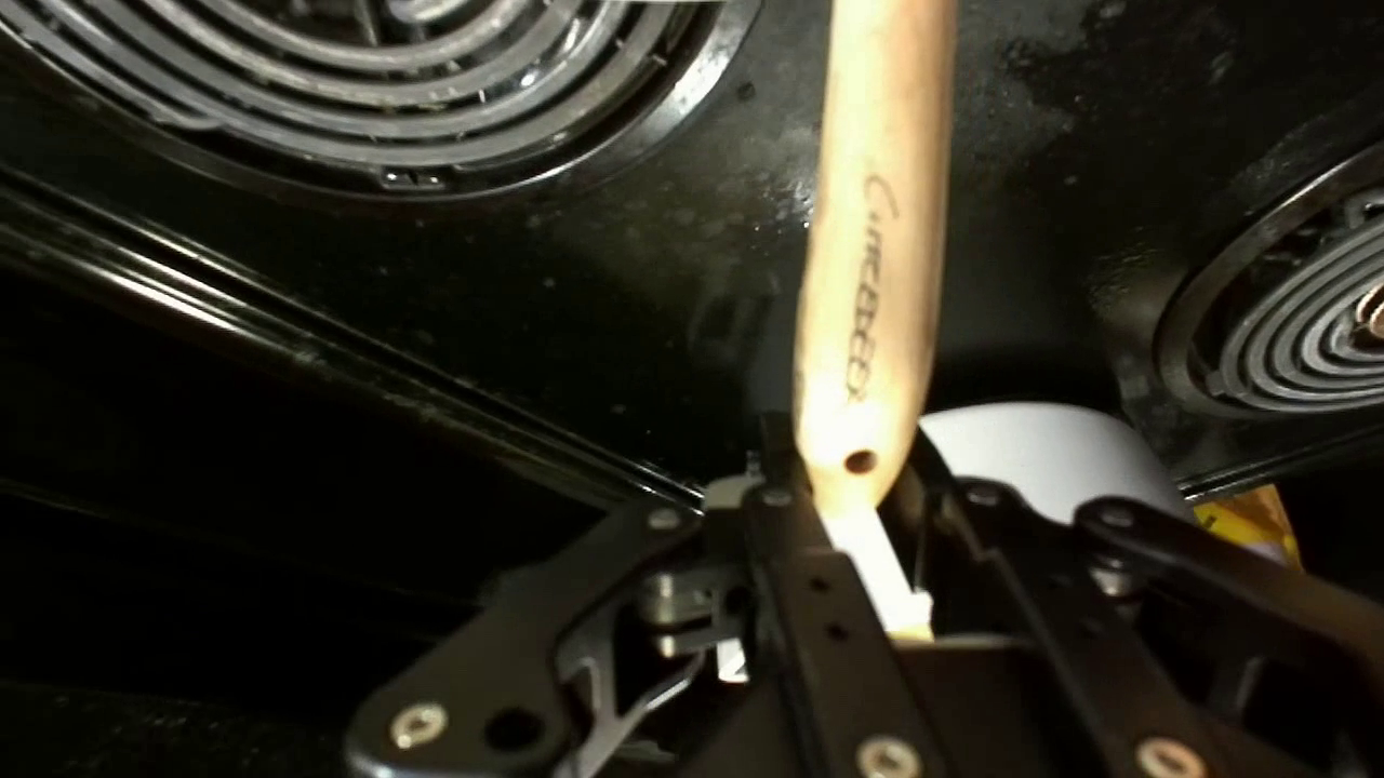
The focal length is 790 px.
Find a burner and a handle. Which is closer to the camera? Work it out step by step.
Burner: pixel (396, 98), depth ≈ 23.4 cm
Handle: pixel (872, 282), depth ≈ 13.8 cm
Compare the depths: 13.8 < 23.4
Closer to the camera: handle
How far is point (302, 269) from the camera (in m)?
0.308
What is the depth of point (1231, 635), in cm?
10.4
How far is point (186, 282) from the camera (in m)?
0.295
